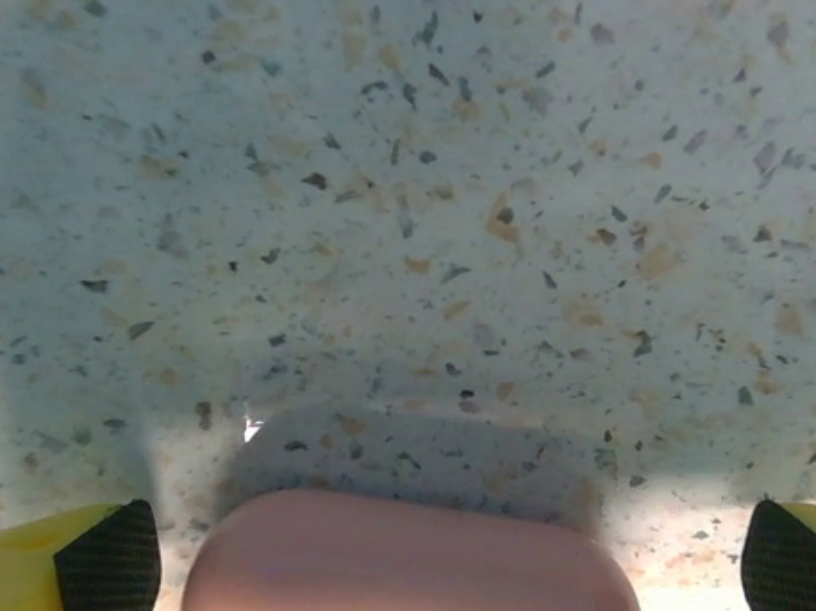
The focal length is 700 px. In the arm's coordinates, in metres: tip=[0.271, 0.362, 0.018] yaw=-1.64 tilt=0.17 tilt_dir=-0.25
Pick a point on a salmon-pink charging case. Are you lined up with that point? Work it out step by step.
Salmon-pink charging case: pixel (325, 595)
Going straight down, the gripper lands at: (448, 540)
Gap right in the picture ≈ -0.015 m
Gap up in the picture ≈ 0.002 m
Picture right, in the arm's axes = (cos(yaw), sin(yaw)) = (cos(-1.64), sin(-1.64)) = (-0.069, -0.998)
Picture up, in the arm's axes = (-sin(yaw), cos(yaw)) = (0.998, -0.069)
Move = gap right * picture right + gap up * picture up = -0.015 * (-0.069, -0.998) + 0.002 * (0.998, -0.069) = (0.003, 0.015) m
New position = tip + move = (0.271, 0.362) + (0.003, 0.015) = (0.274, 0.377) m
Length of the move = sqrt(0.003^2 + 0.015^2) = 0.015 m
Lined up (within 0.02 m)? 0.015 < 0.02, so yes
